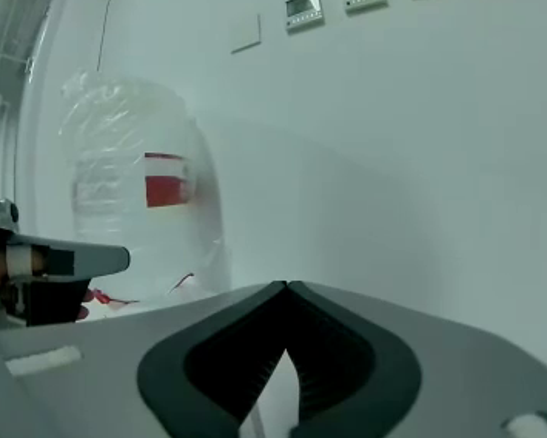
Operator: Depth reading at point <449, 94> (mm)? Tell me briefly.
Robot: Point <449, 94> sits about 273 millimetres away.
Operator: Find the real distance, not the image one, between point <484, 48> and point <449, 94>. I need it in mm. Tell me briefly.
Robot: Just about 109 millimetres.
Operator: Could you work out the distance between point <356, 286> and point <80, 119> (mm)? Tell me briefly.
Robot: ~592 millimetres
